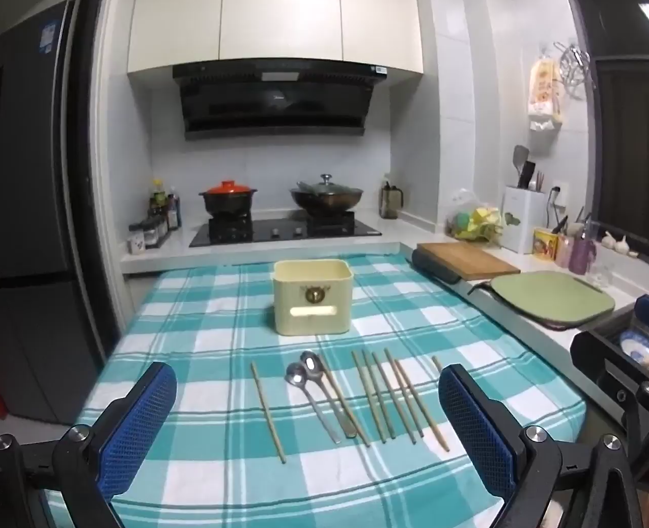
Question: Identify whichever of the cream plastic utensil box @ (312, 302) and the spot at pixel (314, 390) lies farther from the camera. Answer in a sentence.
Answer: Of the cream plastic utensil box @ (312, 302) and the spot at pixel (314, 390), the more distant from the viewpoint is the cream plastic utensil box @ (312, 302).

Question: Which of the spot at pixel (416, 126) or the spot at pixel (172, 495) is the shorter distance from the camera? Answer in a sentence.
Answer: In the depth comparison of the spot at pixel (416, 126) and the spot at pixel (172, 495), the closer one is the spot at pixel (172, 495).

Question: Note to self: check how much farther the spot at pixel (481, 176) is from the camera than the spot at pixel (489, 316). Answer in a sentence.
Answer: Relative to the camera, the spot at pixel (481, 176) is deeper than the spot at pixel (489, 316) by 51.7 cm.

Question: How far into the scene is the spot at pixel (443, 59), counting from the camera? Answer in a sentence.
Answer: The distance between the camera and the spot at pixel (443, 59) comes out to 105.2 cm.

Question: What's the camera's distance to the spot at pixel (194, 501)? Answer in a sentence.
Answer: By my estimate, the spot at pixel (194, 501) is 25.8 cm from the camera.

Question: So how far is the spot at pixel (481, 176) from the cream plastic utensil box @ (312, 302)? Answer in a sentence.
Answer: The distance separating the spot at pixel (481, 176) and the cream plastic utensil box @ (312, 302) is roughly 101.6 cm.

